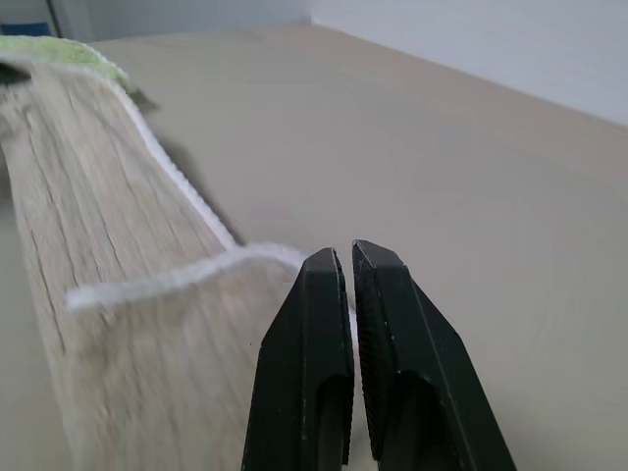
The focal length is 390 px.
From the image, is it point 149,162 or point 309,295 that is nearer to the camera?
point 309,295

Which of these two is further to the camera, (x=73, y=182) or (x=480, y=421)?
(x=73, y=182)

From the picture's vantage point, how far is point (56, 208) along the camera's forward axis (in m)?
0.25

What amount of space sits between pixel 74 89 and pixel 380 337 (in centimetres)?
43.7

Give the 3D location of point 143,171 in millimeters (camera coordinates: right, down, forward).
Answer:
(-129, -49, 297)

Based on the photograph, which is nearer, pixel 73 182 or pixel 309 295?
pixel 309 295

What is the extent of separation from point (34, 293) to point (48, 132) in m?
0.18

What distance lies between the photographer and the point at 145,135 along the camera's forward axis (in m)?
0.34

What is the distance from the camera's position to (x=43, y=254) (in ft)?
0.73

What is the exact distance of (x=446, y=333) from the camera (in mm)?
67

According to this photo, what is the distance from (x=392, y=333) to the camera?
0.07m

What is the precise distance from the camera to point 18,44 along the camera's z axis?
0.43 m

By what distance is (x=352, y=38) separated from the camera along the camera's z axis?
0.82m

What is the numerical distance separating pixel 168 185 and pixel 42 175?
0.09 metres

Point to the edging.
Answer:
[167, 279]

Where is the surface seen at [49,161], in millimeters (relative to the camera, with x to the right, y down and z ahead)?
(-200, -56, 292)

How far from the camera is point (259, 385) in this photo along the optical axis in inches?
2.40
